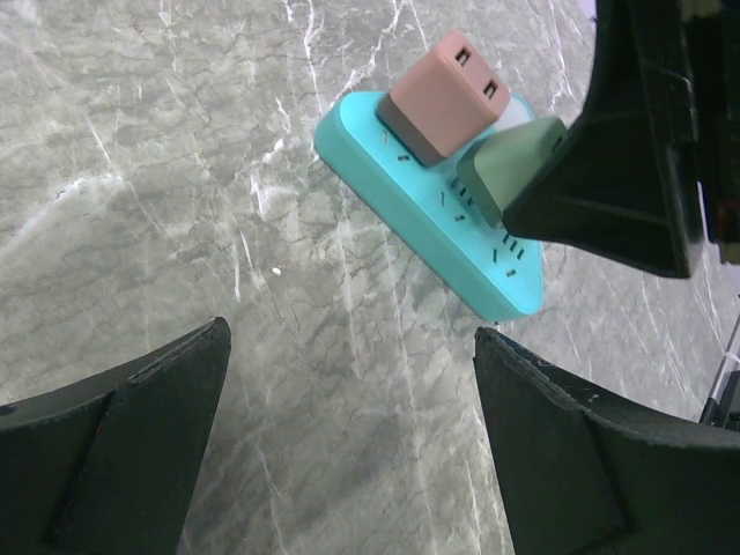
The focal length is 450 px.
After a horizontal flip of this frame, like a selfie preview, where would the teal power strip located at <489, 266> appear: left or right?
left
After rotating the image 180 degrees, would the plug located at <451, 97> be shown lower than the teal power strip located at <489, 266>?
yes
